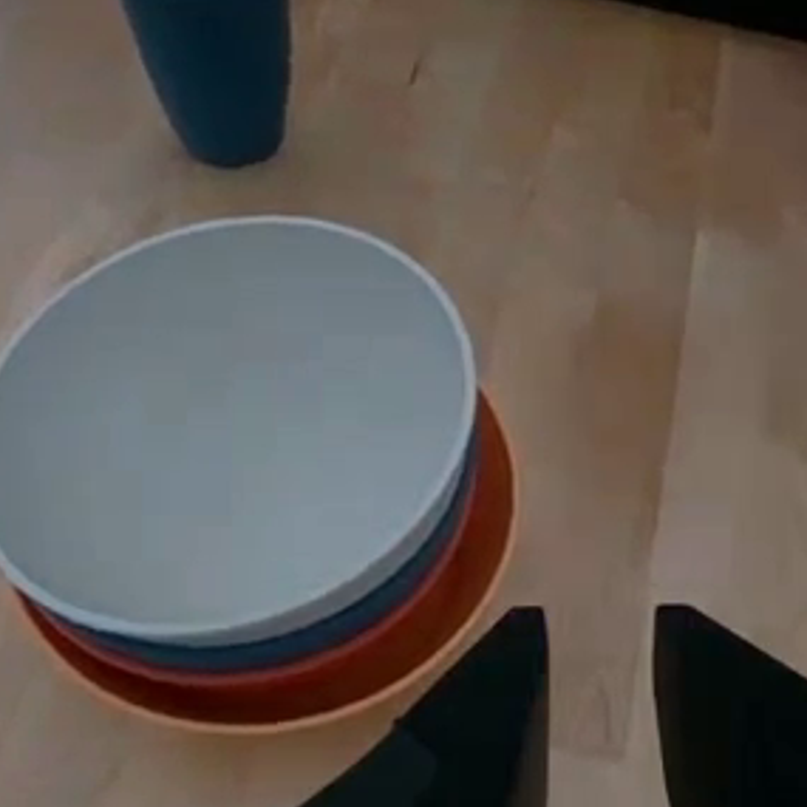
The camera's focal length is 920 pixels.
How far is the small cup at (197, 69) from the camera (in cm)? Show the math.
Real span ≈ 6.3 cm
Opposite edges: (148, 69), (287, 69)
Span in the image = 287 − 148 = 139 px
Distance = focal length × real span / span in the image = 920 × 6.3 / 139 = 41.7 cm
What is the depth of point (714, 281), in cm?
47.4
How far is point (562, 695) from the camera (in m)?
0.352
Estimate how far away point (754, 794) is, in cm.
7.3
